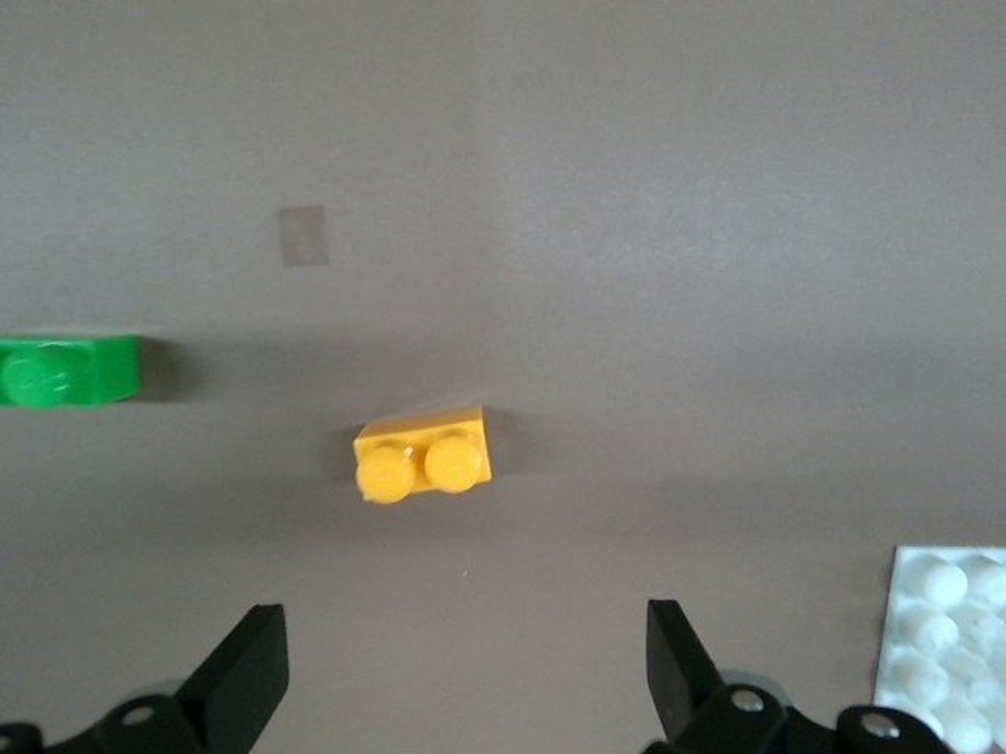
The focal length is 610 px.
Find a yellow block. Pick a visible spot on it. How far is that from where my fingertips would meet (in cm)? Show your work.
Where the fingertips would meet: pixel (469, 614), depth ≈ 16.4 cm
Yellow block: pixel (434, 451), depth ≈ 28.2 cm
Ahead = object depth − fingertip depth = 28.2 − 16.4 = 11.8 cm
Right of the fingertips ≈ -2.4 cm
Down from the fingertips ≈ -3.1 cm
Distance = √(ahead² + right² + down²) = √(11.8² + (-2.4)² + (-3.1)²) = 12.4 cm
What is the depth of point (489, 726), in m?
0.36
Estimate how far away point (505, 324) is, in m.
0.32
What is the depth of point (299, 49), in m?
0.29
